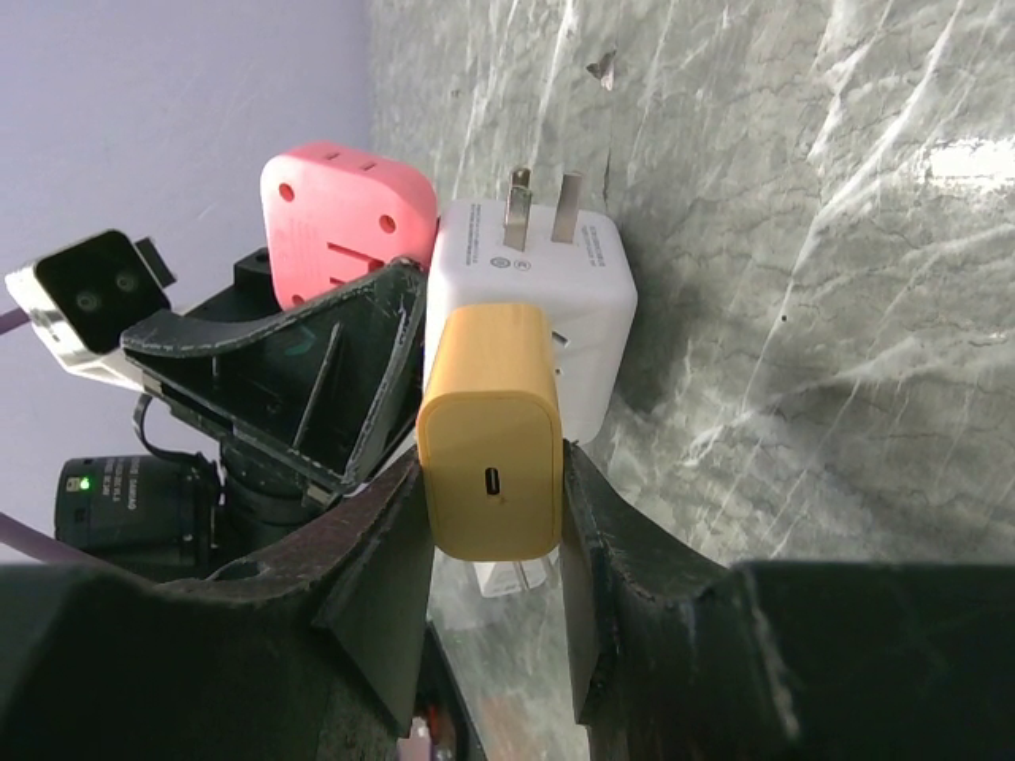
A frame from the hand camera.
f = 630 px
For the yellow plug at 487,424, the width is 2.7 cm.
The real-world length of the yellow plug at 487,424 comes to approximately 5.8 cm.
Of the pink plug at 346,210 and the yellow plug at 487,424, the camera is farther from the pink plug.
